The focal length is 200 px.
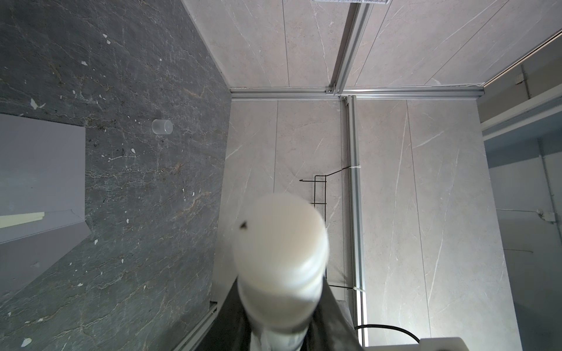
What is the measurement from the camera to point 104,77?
270 mm

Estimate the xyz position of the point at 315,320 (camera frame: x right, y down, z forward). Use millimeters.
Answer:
(12, 50, 67)

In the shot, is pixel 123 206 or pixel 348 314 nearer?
pixel 123 206

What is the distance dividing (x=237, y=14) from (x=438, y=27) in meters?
0.52

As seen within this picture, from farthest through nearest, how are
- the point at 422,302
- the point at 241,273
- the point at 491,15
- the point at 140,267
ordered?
the point at 422,302 → the point at 491,15 → the point at 140,267 → the point at 241,273

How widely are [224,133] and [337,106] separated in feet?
1.47

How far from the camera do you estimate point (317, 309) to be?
0.228ft

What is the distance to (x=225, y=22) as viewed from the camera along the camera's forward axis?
0.52 m

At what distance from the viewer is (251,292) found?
48 mm

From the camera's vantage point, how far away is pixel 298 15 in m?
0.50

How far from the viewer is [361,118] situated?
0.77 metres

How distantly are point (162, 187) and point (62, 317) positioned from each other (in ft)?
0.68

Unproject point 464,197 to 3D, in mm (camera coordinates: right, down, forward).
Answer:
(624, 101, 665)

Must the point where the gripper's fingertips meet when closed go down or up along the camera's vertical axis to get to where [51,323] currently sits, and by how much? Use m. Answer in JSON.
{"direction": "down", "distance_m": 0.113}

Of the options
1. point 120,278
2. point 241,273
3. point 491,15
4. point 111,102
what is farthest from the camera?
point 491,15

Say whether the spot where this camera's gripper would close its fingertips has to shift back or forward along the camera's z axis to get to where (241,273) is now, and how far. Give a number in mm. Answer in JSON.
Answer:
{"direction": "back", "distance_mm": 47}

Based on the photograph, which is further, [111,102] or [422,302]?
[422,302]

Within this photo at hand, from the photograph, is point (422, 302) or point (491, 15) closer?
point (491, 15)

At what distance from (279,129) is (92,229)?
621 millimetres

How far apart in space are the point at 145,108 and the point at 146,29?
128 mm

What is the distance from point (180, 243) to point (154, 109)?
28.0 cm

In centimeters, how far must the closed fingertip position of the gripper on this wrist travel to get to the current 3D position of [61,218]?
28.1

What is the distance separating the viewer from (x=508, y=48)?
565 millimetres

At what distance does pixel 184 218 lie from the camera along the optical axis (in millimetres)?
467

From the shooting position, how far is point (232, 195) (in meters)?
0.74

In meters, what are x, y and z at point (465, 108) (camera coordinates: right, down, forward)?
(0.693, -0.200, 0.734)

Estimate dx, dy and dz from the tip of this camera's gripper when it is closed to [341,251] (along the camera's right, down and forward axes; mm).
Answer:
(206, 221, 571)
